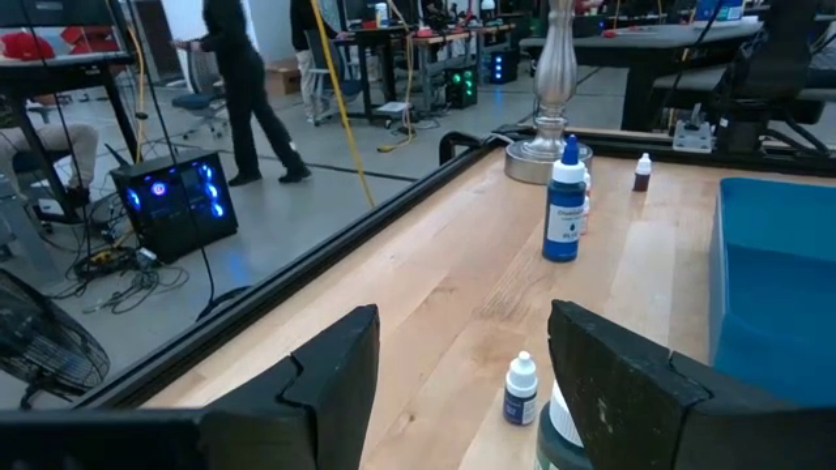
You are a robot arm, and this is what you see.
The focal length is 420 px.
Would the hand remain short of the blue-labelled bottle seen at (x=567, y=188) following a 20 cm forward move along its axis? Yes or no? yes
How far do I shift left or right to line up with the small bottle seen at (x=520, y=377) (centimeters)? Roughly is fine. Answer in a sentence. The arm's lateral step to align the jaws with the small bottle seen at (x=520, y=377) is 4 cm to the right.
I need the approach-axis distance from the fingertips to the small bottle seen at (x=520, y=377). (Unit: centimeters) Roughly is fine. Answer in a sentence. Counting only the direction the gripper points, the small bottle seen at (x=520, y=377) is ahead of the jaw tips by 10 cm.
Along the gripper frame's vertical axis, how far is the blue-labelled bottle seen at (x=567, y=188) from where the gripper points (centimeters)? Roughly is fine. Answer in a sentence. For the arm to point straight at the blue-labelled bottle seen at (x=567, y=188), its up/down shift in the end effector's frame is 3 cm down.
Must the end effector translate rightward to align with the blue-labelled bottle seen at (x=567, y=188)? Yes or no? yes
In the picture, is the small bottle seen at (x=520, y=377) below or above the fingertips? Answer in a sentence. In the picture, the small bottle seen at (x=520, y=377) is below the fingertips.
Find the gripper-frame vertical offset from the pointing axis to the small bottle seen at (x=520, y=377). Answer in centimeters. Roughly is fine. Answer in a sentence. In the end effector's frame, the vertical correction needed to align with the small bottle seen at (x=520, y=377) is 10 cm down.
